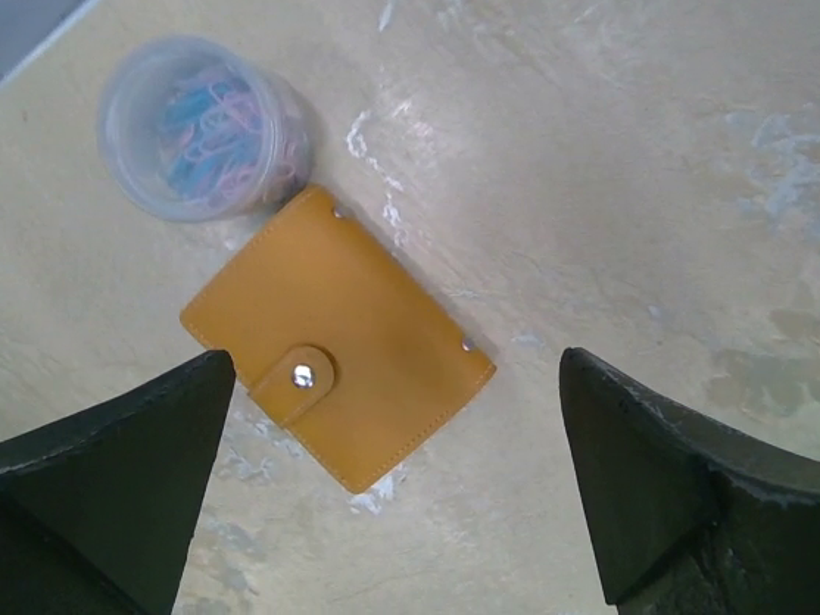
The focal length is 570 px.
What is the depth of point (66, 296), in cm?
25.4
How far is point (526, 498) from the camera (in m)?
0.245
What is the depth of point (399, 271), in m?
0.227
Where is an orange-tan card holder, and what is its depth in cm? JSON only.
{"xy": [354, 361], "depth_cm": 22.4}
